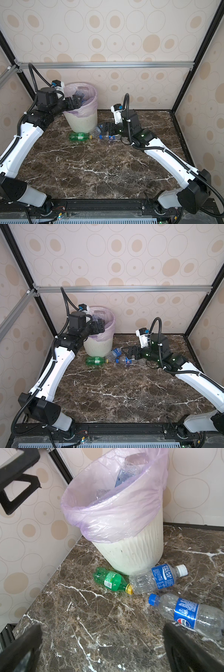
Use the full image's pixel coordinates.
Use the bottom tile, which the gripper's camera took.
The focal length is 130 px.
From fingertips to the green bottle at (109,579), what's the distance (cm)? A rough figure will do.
33 cm

